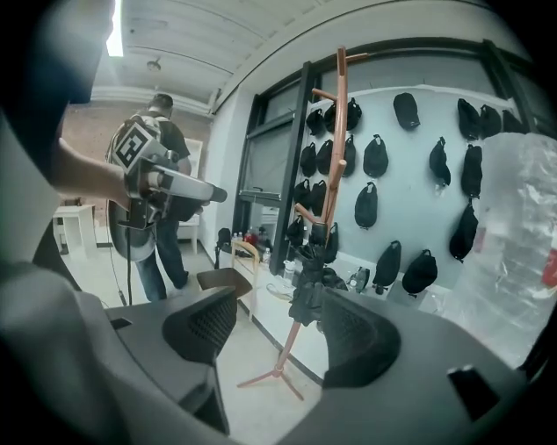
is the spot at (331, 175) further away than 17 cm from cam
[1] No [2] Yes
[2] Yes
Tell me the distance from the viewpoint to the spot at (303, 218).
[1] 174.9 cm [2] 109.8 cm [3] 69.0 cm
[2] 109.8 cm
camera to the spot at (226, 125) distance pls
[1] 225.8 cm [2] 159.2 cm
[2] 159.2 cm
